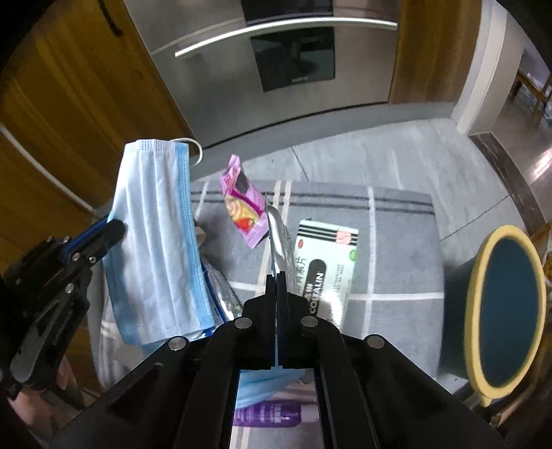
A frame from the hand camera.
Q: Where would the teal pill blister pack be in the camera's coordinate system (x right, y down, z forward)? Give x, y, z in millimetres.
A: 0, 0, 144
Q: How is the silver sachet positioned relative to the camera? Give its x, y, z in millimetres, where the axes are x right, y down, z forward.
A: -57, 73, 224
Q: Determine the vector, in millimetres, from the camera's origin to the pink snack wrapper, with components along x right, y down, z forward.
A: -41, -24, 250
